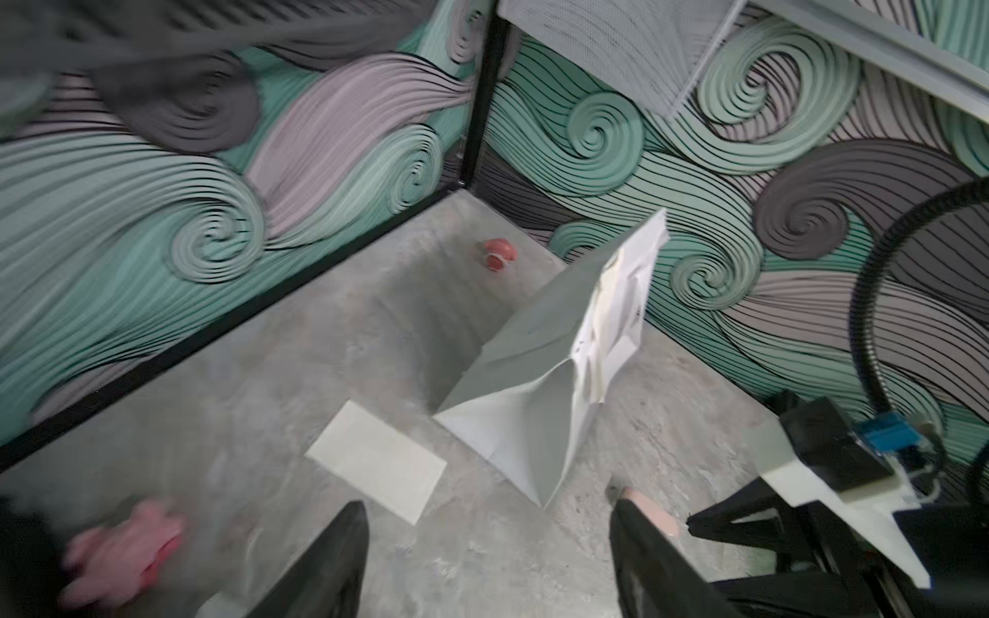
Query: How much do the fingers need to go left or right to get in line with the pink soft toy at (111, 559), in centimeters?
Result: Left: 29.8 centimeters.
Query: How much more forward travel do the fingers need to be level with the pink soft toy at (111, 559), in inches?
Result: 3.9 inches.
